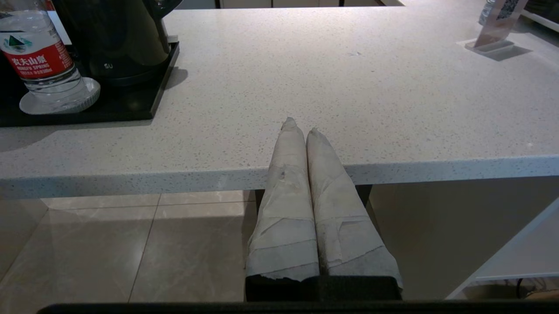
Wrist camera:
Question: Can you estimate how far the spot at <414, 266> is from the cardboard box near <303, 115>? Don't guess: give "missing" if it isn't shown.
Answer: missing

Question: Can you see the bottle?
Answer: Yes.

